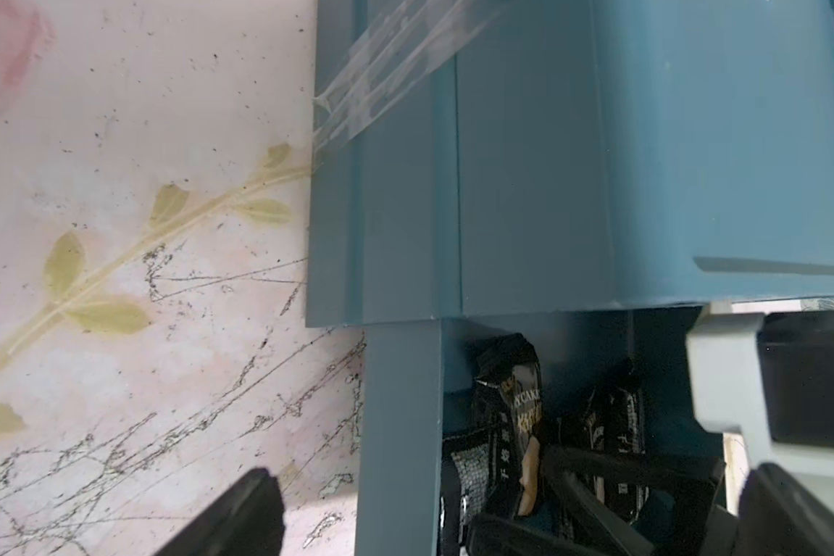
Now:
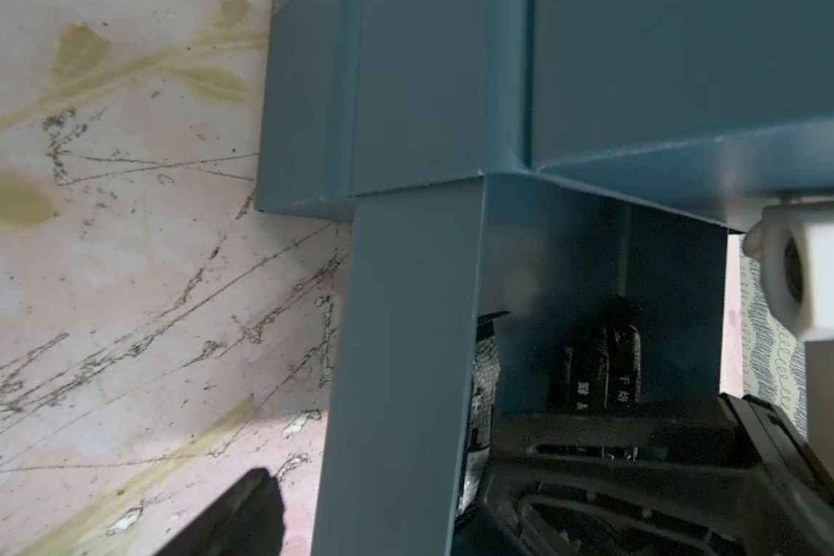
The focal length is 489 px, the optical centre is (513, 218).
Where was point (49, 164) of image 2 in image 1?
[147, 287]
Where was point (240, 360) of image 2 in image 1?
[283, 431]
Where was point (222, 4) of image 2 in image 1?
[269, 150]
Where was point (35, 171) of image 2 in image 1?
[137, 293]
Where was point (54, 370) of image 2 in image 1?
[146, 441]
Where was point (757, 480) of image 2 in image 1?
on the gripper
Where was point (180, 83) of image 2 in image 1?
[238, 214]
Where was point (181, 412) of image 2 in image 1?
[237, 474]
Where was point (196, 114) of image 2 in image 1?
[250, 236]
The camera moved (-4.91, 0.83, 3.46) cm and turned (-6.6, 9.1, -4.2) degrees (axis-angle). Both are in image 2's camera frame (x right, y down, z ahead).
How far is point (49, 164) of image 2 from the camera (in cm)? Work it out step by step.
In image 1: (147, 287)
Lens distortion: small
Without the rotation = (147, 287) rotated by (6.6, -9.1, 4.2) degrees = (9, 202)
Shift in x = 9 - 49 = -40 px
Pixels from centre = 9 - 513 = -504 px
Depth = (focal length · move right - pixels from centre · move ahead) / shift = (489 · (-4.91) - (-504) · 3.46) / (-40) = (-2400.99 - (-1743.84)) / (-40) = -657.15 / (-40) = 16.4 cm
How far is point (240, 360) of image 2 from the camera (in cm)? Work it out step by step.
In image 1: (283, 431)
Lens distortion: small, but non-square pixels can throw off triangulation
Estimated depth ≈ 20.3 cm
